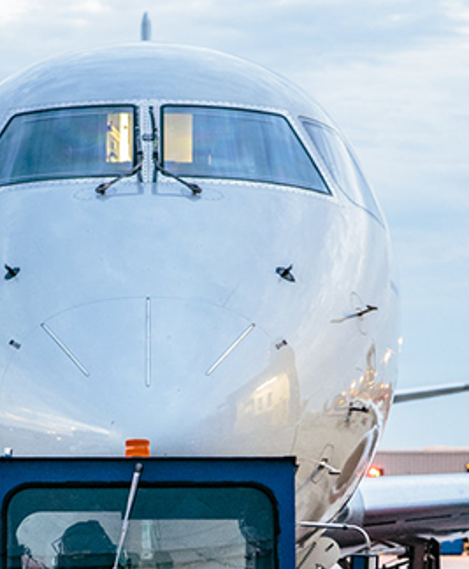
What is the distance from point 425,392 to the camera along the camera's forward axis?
15565mm

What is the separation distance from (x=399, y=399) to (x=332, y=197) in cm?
722

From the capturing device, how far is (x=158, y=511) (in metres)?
5.23

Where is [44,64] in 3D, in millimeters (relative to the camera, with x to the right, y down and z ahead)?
(-1181, -1368, 9358)

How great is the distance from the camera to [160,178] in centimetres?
784

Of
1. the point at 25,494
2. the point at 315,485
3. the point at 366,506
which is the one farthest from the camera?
the point at 366,506

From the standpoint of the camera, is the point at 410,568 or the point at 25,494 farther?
the point at 410,568

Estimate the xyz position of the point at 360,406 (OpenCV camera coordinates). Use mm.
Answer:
(682, 659, 8095)

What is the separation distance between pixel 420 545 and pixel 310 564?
418 centimetres

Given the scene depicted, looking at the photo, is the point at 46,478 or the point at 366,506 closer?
the point at 46,478

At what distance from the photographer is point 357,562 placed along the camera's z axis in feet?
18.1

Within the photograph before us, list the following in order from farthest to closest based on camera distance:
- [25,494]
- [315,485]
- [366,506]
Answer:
[366,506] > [315,485] > [25,494]

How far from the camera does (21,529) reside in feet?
17.0

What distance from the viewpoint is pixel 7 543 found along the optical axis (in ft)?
16.8

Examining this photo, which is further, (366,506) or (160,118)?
(366,506)

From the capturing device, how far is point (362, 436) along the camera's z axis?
8.23m

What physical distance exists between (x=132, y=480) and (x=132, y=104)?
11.8ft

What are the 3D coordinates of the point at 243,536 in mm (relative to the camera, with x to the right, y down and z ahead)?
(33, 888, 5235)

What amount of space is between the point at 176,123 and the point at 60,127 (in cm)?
64

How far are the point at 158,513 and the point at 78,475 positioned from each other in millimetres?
320

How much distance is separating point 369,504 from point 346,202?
341 centimetres

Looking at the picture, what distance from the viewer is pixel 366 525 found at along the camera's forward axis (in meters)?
11.4

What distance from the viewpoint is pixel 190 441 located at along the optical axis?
6372 mm
